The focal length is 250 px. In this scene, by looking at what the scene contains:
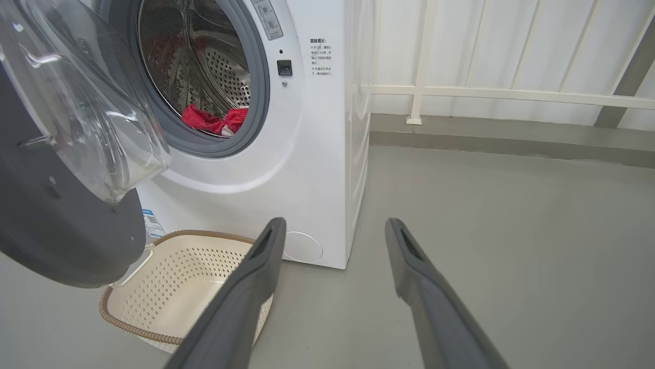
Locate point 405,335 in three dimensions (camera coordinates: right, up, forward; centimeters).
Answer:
(14.7, -27.7, 45.6)

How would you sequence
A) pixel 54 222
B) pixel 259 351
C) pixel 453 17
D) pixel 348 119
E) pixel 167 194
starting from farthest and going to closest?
1. pixel 453 17
2. pixel 167 194
3. pixel 259 351
4. pixel 348 119
5. pixel 54 222

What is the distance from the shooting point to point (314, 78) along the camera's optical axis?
344 millimetres

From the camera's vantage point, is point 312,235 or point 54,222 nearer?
point 54,222

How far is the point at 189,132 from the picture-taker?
1.709ft

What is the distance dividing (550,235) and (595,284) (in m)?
0.147

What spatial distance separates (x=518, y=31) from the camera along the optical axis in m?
0.894

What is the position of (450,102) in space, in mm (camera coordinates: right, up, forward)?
(567, 363, 1131)

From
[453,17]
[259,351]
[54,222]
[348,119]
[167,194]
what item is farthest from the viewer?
[453,17]

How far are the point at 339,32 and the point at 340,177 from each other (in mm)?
210

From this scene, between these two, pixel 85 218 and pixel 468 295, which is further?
pixel 468 295

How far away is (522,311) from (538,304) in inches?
1.66

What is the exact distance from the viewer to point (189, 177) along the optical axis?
1.760 ft

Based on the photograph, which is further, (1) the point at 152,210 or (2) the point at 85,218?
(1) the point at 152,210

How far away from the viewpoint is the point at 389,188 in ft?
2.748

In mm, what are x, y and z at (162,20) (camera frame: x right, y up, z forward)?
(-354, 357, 539)

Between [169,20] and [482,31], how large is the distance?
103.1 cm

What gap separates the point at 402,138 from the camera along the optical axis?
3.454 feet

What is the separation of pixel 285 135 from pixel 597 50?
3.985 feet

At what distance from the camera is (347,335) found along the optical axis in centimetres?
46.6

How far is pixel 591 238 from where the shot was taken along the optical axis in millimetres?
603

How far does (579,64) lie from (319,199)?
115.7cm

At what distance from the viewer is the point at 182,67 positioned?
62.6 cm
